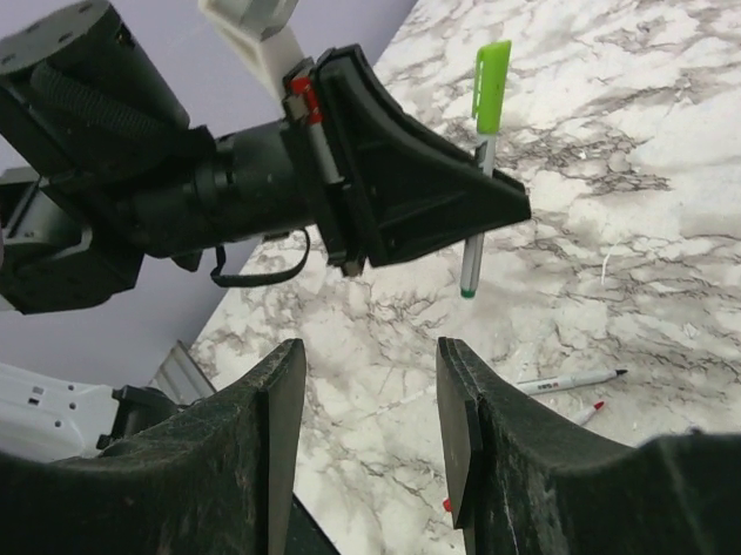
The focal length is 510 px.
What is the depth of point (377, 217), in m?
0.246
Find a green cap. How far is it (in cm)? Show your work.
Location: (493, 53)
Edge pixels: (482, 132), (495, 43)
Size in the image = sqrt((495 - 482)^2 + (132 - 43)^2) = 90 px
Physical size ≈ 3.9 cm
Distance = focal length * physical size / size in the image = 510 * 3.9 / 90 = 22.1 cm
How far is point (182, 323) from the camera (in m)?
0.783
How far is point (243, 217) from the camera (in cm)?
25.2
